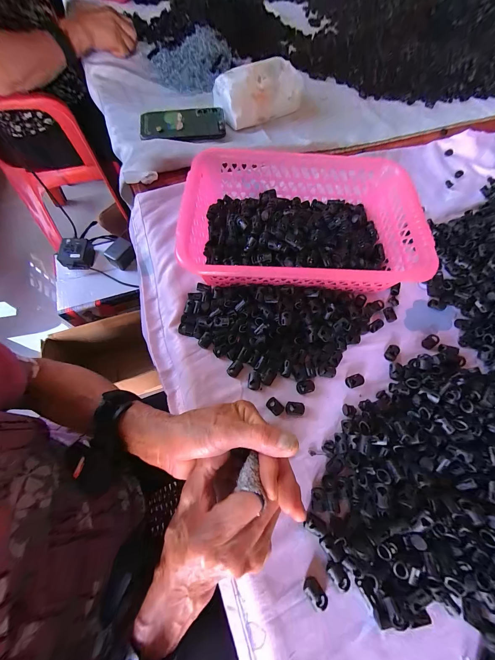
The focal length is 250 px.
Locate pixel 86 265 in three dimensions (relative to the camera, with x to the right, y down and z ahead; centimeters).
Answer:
(-46.9, -19.0, 72.0)

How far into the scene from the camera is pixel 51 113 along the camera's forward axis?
56.0cm

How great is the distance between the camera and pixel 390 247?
1.160ft

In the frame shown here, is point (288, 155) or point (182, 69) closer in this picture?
point (288, 155)

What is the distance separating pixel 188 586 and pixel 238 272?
28.7cm

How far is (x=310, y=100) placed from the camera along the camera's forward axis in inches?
21.02

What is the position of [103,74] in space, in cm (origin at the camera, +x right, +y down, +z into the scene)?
(-31.9, -56.4, 54.5)

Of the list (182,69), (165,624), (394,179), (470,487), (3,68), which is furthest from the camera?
(182,69)

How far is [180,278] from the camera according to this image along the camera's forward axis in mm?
351

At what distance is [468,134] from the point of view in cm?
48.1

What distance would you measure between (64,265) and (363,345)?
0.807 meters

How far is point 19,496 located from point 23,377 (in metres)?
0.118

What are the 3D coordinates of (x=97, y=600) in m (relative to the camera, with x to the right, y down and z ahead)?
(-0.165, 0.297, 0.271)

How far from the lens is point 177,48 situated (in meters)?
0.558

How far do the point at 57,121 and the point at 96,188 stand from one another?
0.567 metres

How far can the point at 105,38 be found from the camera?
0.528m

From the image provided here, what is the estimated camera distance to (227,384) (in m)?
0.291

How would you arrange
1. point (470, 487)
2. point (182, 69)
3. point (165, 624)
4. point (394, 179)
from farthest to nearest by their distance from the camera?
point (182, 69) > point (394, 179) > point (470, 487) > point (165, 624)

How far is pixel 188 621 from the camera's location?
206mm

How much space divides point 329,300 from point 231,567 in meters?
0.280

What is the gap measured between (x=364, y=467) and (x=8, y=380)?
0.379 metres

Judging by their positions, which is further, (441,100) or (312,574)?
(441,100)

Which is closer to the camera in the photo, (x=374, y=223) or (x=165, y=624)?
(x=165, y=624)
